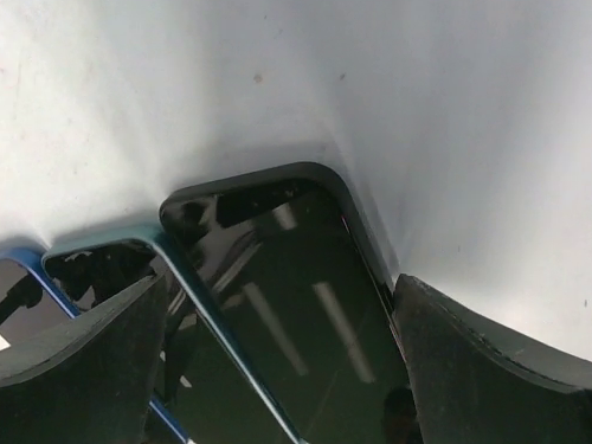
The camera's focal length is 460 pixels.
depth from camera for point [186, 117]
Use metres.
0.140 m.
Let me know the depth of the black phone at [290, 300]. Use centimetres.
16.6 cm.
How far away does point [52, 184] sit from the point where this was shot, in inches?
6.8 in.
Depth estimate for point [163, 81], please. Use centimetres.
13.5 cm.
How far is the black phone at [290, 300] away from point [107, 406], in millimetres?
80 mm.
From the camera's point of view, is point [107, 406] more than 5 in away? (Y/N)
N.
